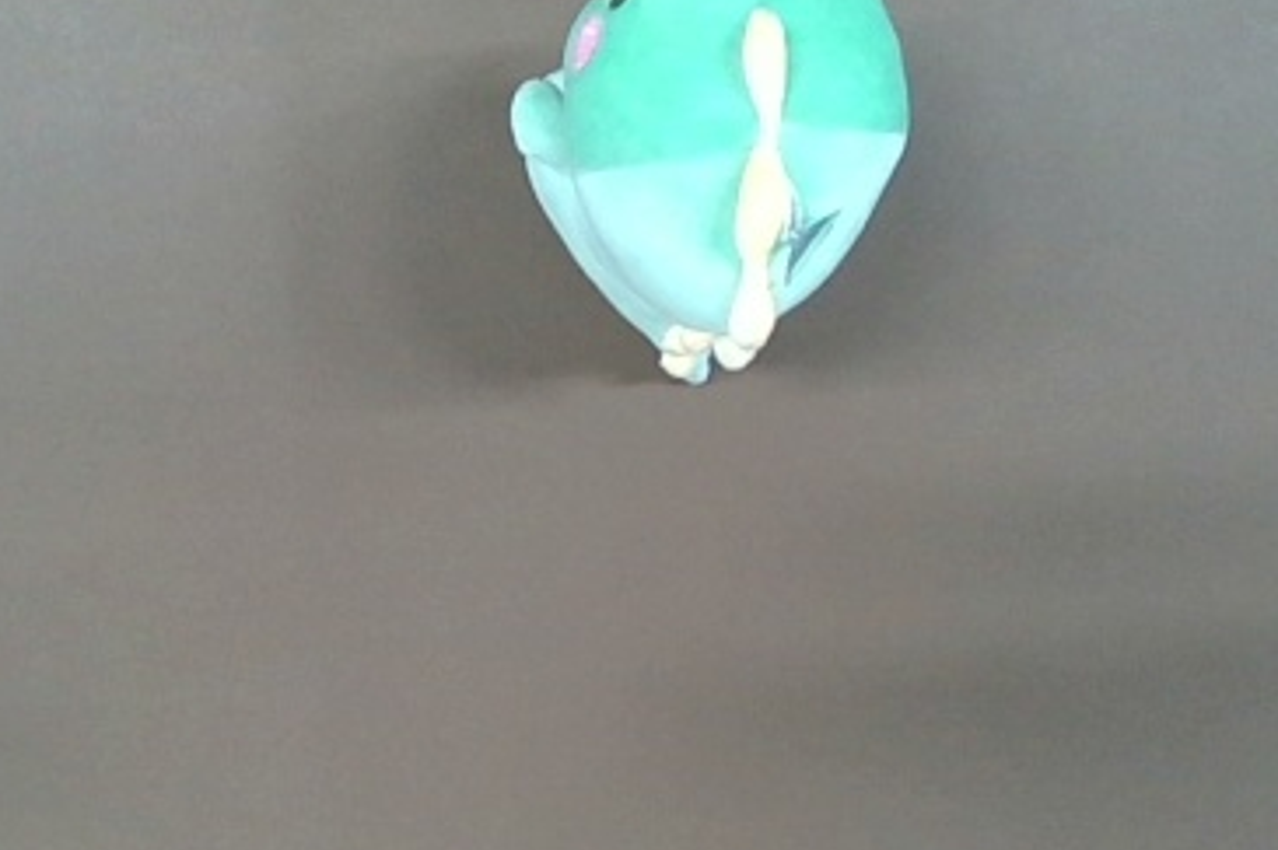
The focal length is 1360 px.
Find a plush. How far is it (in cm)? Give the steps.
Location: (709, 141)
Edges: (586, 4), (848, 246)
Size in the image = √((848 - 586)² + (246 - 4)²) = 357 px
Actual size ≈ 10.8 cm
Distance = focal length × actual size / size in the image = 1360 × 10.8 / 357 = 41.1 cm
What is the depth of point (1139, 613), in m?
0.585
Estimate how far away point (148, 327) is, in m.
0.572
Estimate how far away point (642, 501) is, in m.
0.581
